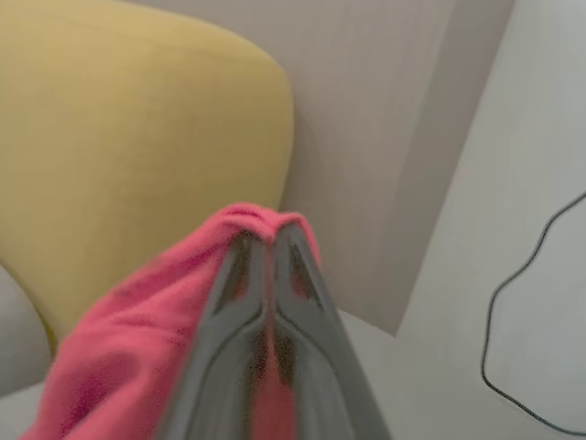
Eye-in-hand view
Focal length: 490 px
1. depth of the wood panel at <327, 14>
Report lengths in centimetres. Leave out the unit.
70.0
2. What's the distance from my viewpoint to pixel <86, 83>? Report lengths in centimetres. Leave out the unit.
53.5
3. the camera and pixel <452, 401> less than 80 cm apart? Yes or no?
yes
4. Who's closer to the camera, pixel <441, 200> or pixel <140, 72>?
pixel <140, 72>
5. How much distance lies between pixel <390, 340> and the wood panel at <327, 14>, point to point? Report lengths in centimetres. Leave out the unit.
46.3
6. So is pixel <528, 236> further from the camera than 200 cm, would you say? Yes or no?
no
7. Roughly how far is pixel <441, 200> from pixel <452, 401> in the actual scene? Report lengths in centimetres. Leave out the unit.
43.4
